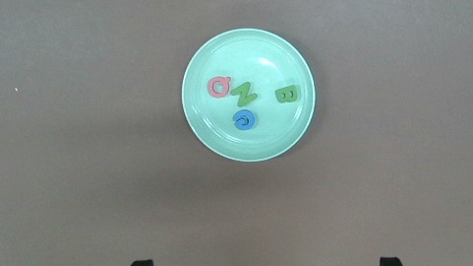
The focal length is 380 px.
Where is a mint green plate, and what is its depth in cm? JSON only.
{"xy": [249, 96], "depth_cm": 58.5}
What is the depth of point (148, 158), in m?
0.61
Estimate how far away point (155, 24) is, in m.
0.57
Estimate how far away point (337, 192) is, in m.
0.61
